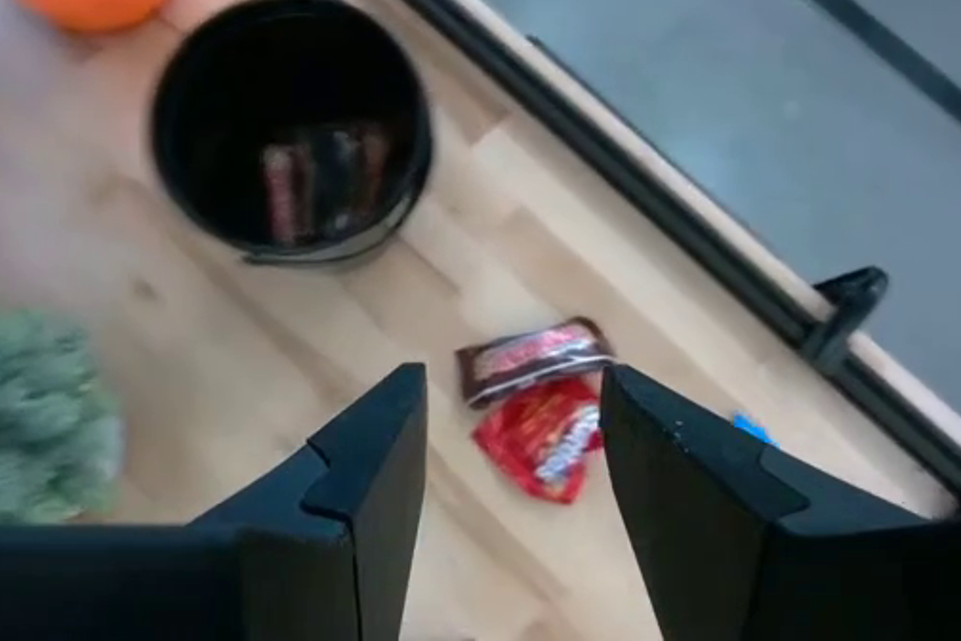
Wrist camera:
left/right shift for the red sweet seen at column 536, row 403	Right by 3.1 cm.
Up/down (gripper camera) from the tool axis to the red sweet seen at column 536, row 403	Down.
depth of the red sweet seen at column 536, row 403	39.6 cm.
